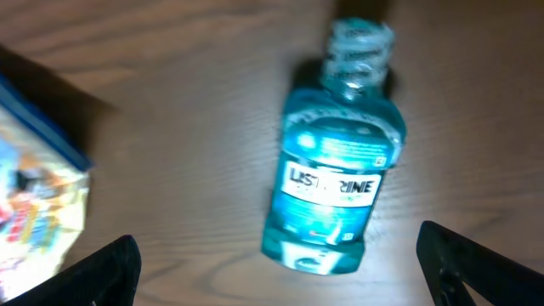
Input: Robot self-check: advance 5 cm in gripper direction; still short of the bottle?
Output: Yes.
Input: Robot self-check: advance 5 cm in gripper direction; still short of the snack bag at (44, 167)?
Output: Yes.
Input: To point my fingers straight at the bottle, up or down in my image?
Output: Up.
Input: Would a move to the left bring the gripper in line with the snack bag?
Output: Yes.
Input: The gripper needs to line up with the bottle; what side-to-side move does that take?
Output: Right by 3.9 cm.
